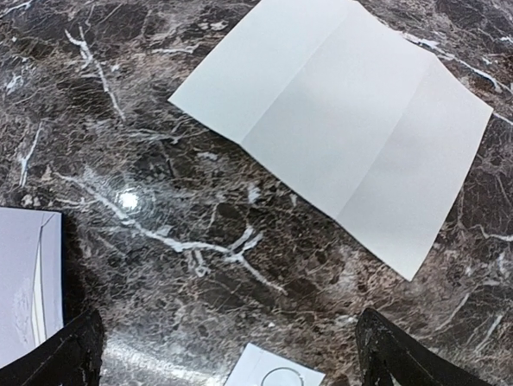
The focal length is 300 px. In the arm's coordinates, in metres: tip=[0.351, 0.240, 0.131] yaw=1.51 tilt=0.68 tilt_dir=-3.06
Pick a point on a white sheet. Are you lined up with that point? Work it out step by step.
White sheet: pixel (349, 111)
Spot straight below the gripper: (248, 285)
Gap right in the picture ~ 0.085 m
Gap up in the picture ~ 0.132 m
Picture right, in the arm's axes = (cos(yaw), sin(yaw)) = (cos(1.51), sin(1.51)) = (0.061, 0.998)
Picture up, in the arm's axes = (-sin(yaw), cos(yaw)) = (-0.998, 0.061)
Move = gap right * picture right + gap up * picture up = 0.085 * (0.061, 0.998) + 0.132 * (-0.998, 0.061) = (-0.127, 0.093) m
New position = tip + move = (0.351, 0.240) + (-0.127, 0.093) = (0.224, 0.333) m
Length of the move = sqrt((-0.127)**2 + 0.093**2) = 0.157 m
Lined up (within 0.02 m)? 0.157 >= 0.02, so no
